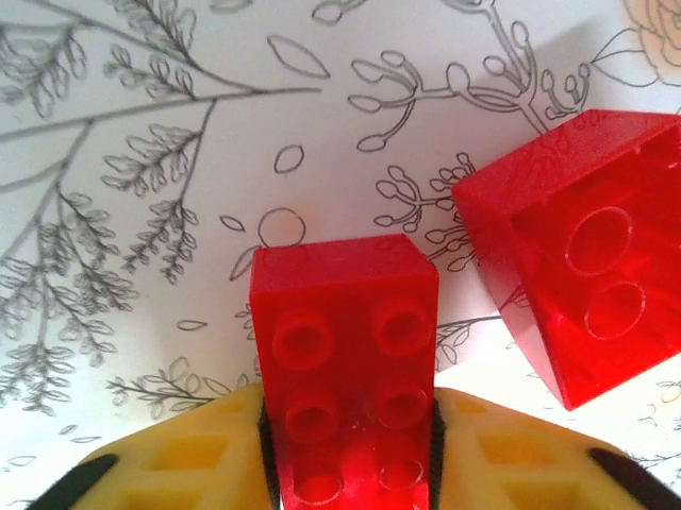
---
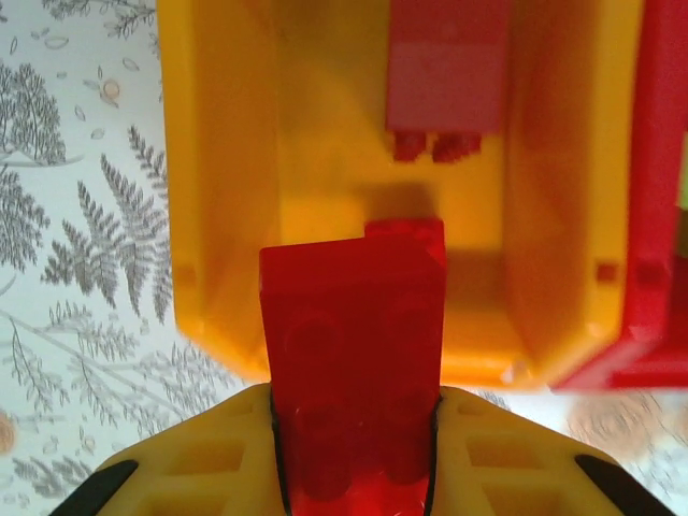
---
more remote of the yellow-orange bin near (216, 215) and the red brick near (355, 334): The yellow-orange bin.
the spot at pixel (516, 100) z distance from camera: 16.1 centimetres.
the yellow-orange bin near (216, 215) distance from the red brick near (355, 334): 7.3 centimetres.
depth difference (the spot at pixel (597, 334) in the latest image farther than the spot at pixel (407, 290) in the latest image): 4.2 centimetres.
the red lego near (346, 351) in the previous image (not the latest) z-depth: 7.2 centimetres.
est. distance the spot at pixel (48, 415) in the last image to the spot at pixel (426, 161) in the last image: 23.3 centimetres.
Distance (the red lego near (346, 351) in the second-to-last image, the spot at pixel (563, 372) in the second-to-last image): 4.2 centimetres.
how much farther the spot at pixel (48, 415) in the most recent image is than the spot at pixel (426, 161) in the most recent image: 4.0 centimetres.
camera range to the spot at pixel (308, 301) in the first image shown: 6.8 centimetres.
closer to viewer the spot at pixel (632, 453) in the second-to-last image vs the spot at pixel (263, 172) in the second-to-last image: The spot at pixel (263, 172) in the second-to-last image.
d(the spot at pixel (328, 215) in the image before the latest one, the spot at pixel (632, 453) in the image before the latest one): 12.8 centimetres.
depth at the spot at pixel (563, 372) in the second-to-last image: 7.8 centimetres.
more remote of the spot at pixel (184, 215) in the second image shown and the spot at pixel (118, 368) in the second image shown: The spot at pixel (118, 368) in the second image shown.
